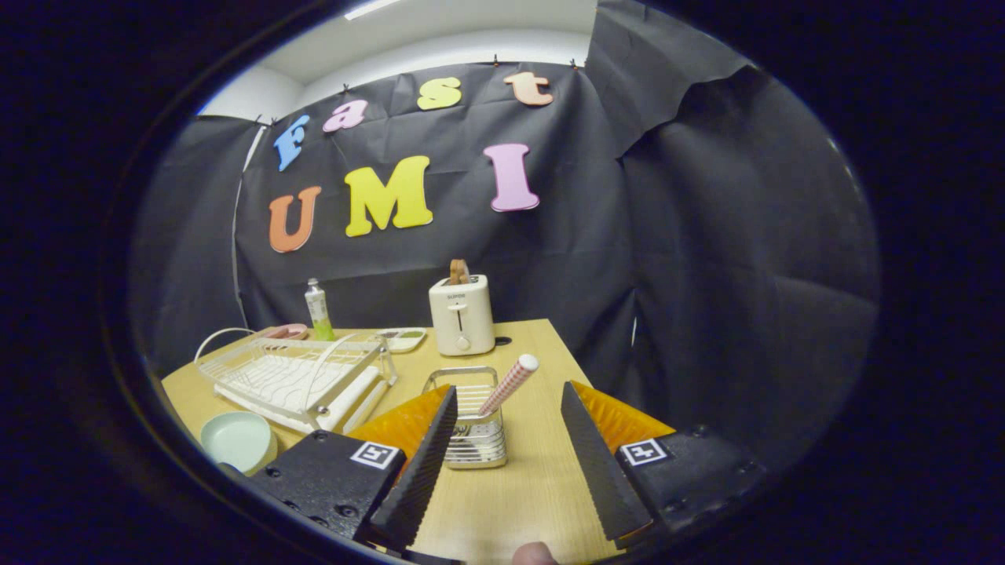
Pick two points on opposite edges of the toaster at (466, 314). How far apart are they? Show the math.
Actual span: about 12.6 cm
Endpoints: (431, 319), (491, 312)
Span in the image = sqrt((491 - 431)^2 + (319 - 312)^2) = 60 px
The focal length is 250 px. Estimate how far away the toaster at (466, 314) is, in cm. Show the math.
Depth = focal length * actual span / span in the image = 250 * 12.6 / 60 = 52.5 cm
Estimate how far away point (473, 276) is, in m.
0.647
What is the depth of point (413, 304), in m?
0.857
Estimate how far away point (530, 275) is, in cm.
89.5
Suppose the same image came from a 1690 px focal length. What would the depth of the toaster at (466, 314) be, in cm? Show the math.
Depth = focal length * actual span / span in the image = 1690 * 12.6 / 60 = 354.9 cm
